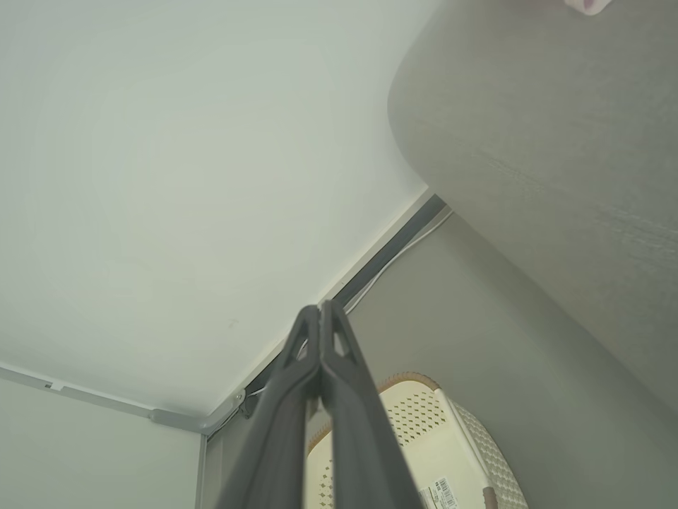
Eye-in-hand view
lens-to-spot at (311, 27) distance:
59.3 centimeters
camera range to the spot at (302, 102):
65.0 centimeters
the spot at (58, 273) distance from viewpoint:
69.4 centimeters
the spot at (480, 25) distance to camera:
34.2 centimeters
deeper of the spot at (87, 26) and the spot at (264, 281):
the spot at (264, 281)
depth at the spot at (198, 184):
67.6 centimeters
